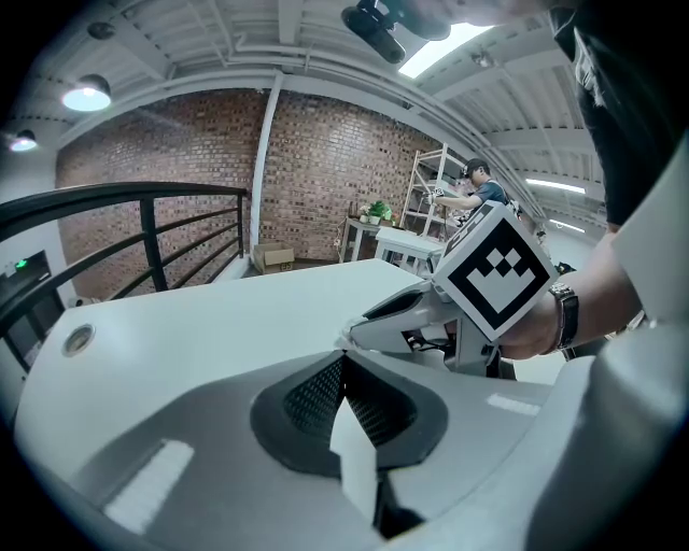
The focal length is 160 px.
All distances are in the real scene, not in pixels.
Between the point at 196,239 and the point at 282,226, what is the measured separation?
1.319m

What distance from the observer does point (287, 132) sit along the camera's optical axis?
1.655m

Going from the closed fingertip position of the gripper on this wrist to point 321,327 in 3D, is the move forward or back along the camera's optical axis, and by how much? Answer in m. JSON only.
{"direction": "forward", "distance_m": 0.102}

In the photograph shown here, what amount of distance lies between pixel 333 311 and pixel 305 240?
2216mm

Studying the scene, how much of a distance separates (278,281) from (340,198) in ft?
7.169

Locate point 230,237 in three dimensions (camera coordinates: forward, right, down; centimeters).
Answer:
(200.1, -162.7, -49.0)

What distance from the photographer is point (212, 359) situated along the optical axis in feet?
0.423

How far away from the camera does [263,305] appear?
229mm

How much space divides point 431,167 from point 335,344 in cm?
307.5

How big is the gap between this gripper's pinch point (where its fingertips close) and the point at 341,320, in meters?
0.126

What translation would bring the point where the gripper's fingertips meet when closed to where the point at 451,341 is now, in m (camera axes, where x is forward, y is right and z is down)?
(0.014, 0.086, 0.009)

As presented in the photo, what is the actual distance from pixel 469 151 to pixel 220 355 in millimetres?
4210

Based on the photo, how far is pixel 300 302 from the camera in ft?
0.829

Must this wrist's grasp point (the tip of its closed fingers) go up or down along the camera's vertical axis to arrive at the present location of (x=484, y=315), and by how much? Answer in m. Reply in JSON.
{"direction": "up", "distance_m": 0.025}

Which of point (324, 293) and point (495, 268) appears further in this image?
point (324, 293)

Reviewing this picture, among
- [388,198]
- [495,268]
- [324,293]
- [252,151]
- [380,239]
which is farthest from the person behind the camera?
[388,198]

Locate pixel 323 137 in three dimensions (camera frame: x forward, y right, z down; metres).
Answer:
(1.794, -0.304, -1.790)

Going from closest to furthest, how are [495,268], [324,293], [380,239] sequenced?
[495,268] < [324,293] < [380,239]

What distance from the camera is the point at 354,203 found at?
7.515 ft

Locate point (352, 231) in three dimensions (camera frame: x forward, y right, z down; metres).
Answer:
(2.408, 0.092, -0.603)

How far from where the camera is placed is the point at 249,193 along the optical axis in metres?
1.841

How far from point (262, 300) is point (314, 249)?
2.238 metres

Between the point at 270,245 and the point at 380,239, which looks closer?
the point at 380,239

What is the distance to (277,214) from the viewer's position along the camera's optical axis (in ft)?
6.760

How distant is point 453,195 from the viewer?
194.0cm

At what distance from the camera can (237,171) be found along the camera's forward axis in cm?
168.3

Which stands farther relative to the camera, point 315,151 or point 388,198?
point 388,198
